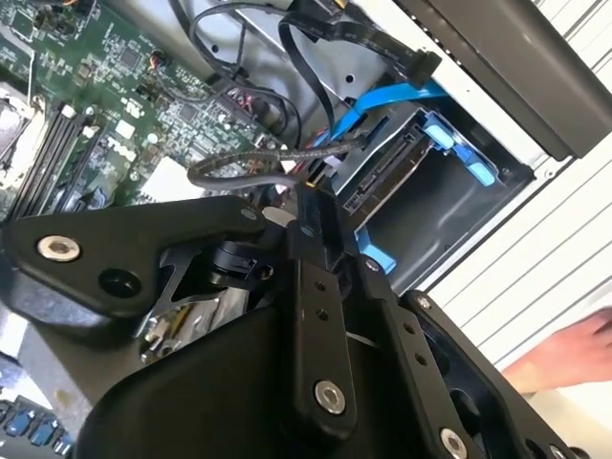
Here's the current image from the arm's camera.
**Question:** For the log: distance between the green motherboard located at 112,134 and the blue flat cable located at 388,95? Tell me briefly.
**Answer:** About 0.257 m.

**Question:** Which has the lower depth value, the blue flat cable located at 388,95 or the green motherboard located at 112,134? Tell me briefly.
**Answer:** The blue flat cable is closer to the camera.

